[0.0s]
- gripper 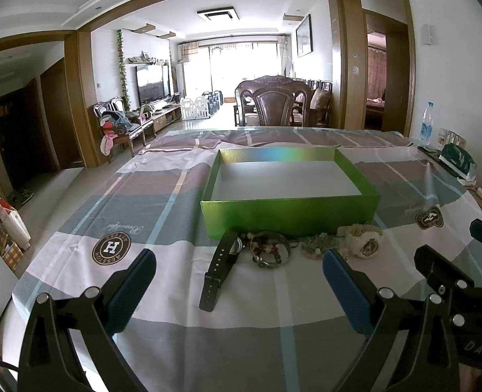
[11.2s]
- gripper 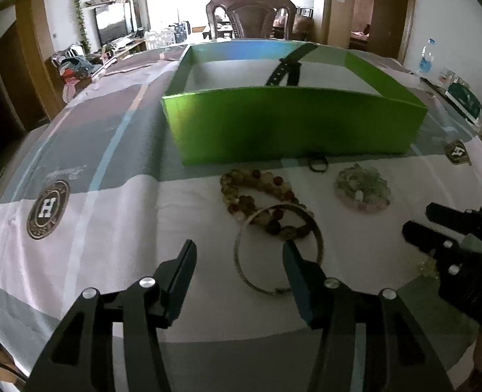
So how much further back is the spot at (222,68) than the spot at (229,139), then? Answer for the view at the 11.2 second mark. 0.113 m
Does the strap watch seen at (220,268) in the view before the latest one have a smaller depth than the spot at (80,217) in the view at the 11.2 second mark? no
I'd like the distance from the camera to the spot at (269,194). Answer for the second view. 0.166 m
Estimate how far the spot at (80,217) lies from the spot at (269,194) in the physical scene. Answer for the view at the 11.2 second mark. 0.179 m
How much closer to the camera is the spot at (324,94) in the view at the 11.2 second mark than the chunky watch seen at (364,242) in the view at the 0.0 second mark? 0.108 m
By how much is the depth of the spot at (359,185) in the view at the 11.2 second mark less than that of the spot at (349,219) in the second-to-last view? 0.124 m
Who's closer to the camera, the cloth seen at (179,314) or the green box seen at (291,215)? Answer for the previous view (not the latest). the cloth
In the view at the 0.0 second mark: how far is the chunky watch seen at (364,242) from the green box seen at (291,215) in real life 0.115 m
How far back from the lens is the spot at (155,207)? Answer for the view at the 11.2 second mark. 0.157 m
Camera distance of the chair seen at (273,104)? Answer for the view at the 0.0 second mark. 1.096 m
